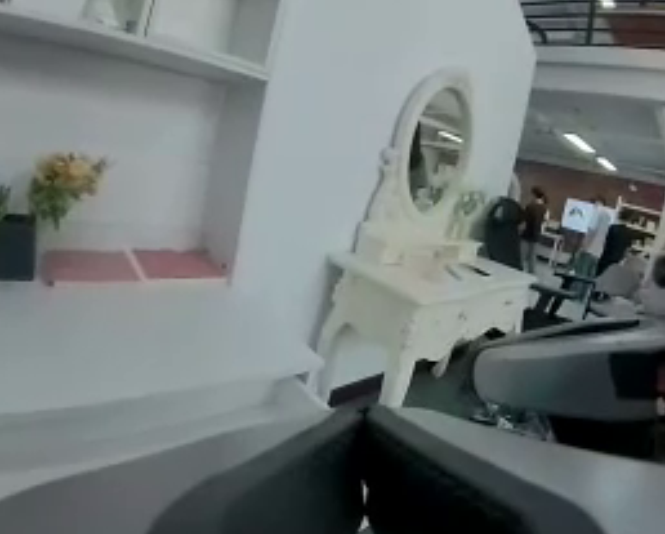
What is the depth value of the surface at column 57, row 308?

Close to 0.66 meters.

How far does the camera sit from the surface at column 542, row 132?

4.79 meters, roughly.

How far into the scene is the surface at column 630, row 96, counting from the camera?

3.06 meters or so.

Say the depth of the surface at column 220, row 1.

The depth is 0.90 meters.

The surface at column 68, row 45 and the surface at column 436, row 68: which one is nearer to the camera?

It looks like the surface at column 68, row 45 is nearer.

Give the depth of the surface at column 354, row 390 relative to the camera.

It's 1.82 meters away.

